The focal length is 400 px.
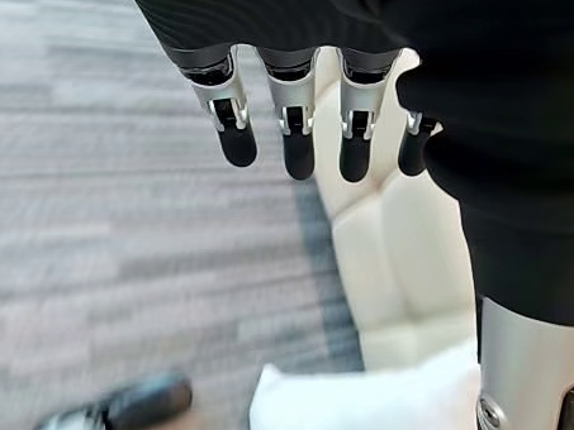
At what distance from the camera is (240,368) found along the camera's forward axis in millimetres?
613

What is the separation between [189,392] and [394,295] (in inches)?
12.92

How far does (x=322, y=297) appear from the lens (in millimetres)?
703

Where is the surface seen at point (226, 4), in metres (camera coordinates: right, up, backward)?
(-0.011, 0.039, -0.080)

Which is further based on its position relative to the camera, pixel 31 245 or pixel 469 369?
pixel 31 245

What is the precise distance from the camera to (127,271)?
61.7cm

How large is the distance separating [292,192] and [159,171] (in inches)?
9.23

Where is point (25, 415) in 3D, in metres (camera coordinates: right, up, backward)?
(-0.327, -0.254, -0.510)

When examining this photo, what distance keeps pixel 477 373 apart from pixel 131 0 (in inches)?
33.83

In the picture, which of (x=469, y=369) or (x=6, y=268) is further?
(x=6, y=268)

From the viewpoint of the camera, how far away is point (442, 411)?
325 mm

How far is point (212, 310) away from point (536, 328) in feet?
1.995

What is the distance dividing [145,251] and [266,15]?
0.604 meters

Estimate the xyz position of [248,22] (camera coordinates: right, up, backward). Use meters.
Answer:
(-0.007, 0.038, -0.084)

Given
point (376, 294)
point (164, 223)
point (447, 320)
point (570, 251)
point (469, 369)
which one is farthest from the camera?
point (164, 223)

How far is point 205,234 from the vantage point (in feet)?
2.234

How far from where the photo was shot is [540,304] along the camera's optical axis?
0.198 ft

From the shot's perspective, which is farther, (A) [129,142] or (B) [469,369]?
(A) [129,142]

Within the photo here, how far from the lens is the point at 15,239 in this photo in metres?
0.587

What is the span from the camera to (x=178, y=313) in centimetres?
61.6

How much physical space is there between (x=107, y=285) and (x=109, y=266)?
0.029 m

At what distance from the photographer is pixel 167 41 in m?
0.099

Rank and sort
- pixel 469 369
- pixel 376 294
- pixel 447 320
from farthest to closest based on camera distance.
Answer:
pixel 376 294
pixel 447 320
pixel 469 369
